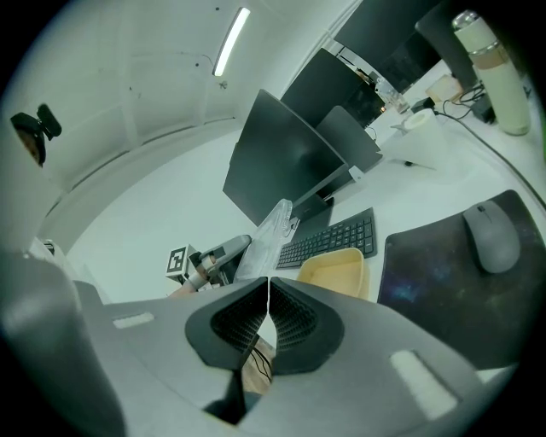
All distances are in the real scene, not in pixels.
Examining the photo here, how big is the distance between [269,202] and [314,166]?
0.249 metres

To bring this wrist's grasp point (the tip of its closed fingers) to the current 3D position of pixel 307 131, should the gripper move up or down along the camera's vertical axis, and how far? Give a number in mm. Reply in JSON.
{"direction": "up", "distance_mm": 266}

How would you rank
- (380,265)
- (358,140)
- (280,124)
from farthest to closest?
(358,140) → (280,124) → (380,265)

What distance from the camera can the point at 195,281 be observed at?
19.5 centimetres

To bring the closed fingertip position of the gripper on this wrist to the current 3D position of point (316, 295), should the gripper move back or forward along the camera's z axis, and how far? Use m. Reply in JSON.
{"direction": "back", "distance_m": 0.033}

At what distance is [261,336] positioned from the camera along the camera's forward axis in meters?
0.298

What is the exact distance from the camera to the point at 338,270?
0.259 metres

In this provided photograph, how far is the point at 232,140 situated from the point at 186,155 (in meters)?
1.080

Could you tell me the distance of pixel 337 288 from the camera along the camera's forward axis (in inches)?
9.00

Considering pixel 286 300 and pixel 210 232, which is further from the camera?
pixel 210 232

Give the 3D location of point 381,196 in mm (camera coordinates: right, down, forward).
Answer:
(289, -52, 281)

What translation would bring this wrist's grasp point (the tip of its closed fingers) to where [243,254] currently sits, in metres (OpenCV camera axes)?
(-0.053, 0.025, 0.147)

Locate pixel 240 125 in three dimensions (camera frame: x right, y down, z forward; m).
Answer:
(-0.848, -2.361, 2.911)

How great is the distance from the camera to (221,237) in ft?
5.186

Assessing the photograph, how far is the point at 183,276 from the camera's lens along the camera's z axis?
7.69 inches

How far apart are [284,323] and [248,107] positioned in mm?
3897

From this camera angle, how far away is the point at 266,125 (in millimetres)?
329

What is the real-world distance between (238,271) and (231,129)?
343.6 centimetres

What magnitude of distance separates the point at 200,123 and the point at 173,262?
339.5cm

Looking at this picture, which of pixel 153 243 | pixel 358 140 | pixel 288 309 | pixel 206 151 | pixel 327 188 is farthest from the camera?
pixel 206 151

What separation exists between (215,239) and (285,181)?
1.411m

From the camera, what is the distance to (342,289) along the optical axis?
21.8cm

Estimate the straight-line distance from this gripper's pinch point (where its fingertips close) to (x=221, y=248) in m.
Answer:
0.151

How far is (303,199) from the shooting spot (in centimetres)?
42.7

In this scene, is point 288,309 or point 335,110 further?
point 335,110

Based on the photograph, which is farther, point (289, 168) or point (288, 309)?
point (289, 168)

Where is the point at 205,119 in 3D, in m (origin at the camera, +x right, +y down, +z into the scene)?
(-1.585, -2.289, 2.403)
